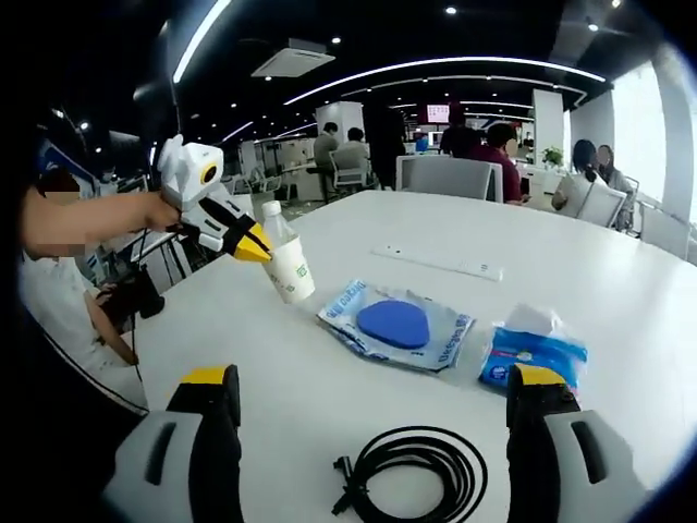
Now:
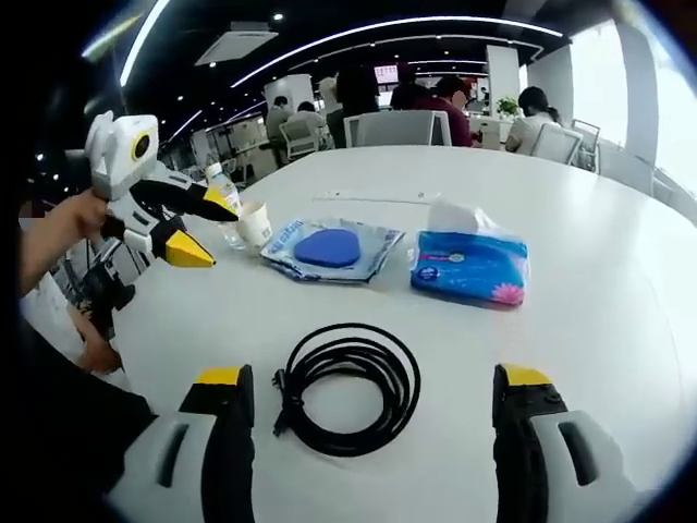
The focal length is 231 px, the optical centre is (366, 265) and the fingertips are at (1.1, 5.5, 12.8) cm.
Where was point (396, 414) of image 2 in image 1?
[453, 506]
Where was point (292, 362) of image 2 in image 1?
[361, 453]
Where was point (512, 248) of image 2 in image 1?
[574, 352]
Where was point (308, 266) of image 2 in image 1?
[373, 341]
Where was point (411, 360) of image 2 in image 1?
[482, 464]
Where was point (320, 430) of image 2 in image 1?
[381, 514]
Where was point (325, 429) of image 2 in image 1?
[385, 513]
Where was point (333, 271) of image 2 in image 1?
[401, 354]
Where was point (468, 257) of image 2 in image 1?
[535, 356]
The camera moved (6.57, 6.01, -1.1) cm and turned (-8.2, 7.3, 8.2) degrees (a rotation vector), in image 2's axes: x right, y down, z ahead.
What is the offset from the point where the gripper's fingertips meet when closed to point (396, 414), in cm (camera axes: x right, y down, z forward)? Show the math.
In image 1: (453, 506)
Lens distortion: too large to triangulate
Depth by eye ~ 15.9 cm
Right of the camera ~ 2.5 cm
Down from the camera ~ 12.1 cm
Offset = (right, down, depth) - fingertips = (2.5, 12.1, 15.9) - (1.1, 5.5, 12.8) = (1.4, 6.6, 3.1) cm
Would the fingertips close on that exact spot? no
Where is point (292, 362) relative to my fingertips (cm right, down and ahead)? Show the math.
In image 1: (361, 453)
Lens distortion: too large to triangulate
Depth by eye ~ 19.9 cm
Right of the camera ~ -7.1 cm
Down from the camera ~ 9.2 cm
Offset = (right, down, depth) - fingertips = (-7.1, 9.2, 19.9) - (1.1, 5.5, 12.8) = (-8.2, 3.7, 7.1) cm
Would the fingertips close on that exact spot? no
